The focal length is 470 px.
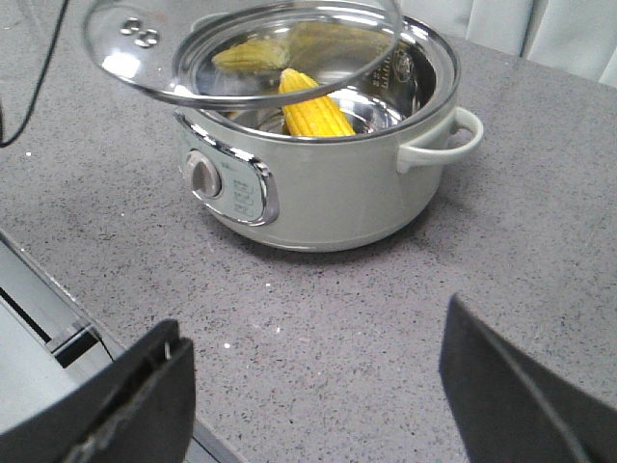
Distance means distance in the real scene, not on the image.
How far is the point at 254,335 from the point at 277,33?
297 mm

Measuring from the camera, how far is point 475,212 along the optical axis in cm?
46.4

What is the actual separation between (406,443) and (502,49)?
58.6 centimetres

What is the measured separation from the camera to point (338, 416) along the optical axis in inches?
12.85

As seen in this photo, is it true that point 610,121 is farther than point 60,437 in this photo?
Yes

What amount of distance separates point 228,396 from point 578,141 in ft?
1.544

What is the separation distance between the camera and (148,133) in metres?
0.556

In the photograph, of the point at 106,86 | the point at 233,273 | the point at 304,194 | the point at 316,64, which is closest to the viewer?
the point at 304,194

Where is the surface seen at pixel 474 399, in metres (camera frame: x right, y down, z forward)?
(0.034, 0.036, 0.096)

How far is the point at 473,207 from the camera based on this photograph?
46.9 centimetres

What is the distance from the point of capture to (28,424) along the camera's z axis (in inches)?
2.86

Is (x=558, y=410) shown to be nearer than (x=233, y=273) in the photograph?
Yes

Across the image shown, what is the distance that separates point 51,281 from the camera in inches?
16.15

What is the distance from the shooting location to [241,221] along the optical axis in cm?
37.9

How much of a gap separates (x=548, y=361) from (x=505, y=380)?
0.318m

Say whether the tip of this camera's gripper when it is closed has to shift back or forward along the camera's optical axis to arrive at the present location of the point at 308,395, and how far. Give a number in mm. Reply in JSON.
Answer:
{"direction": "forward", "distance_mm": 220}

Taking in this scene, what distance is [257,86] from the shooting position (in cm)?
48.4

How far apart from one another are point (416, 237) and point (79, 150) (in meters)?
0.379

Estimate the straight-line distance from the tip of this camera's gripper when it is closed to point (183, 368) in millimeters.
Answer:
32

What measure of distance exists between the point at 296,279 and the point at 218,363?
0.315 ft

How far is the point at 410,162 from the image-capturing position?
34.1 cm

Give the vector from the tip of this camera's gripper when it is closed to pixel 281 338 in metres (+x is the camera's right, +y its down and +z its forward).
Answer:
(-0.021, 0.059, 0.252)

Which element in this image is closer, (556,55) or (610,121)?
(610,121)

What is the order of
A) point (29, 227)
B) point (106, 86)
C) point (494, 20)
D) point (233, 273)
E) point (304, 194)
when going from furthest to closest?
point (494, 20) → point (106, 86) → point (29, 227) → point (233, 273) → point (304, 194)

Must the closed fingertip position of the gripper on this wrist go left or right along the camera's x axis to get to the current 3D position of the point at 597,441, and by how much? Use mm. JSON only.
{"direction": "right", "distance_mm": 36}

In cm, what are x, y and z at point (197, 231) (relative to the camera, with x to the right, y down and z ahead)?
(-10.2, 1.1, 44.6)

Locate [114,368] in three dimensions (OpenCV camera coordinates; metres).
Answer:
(-0.036, 0.028, 0.089)
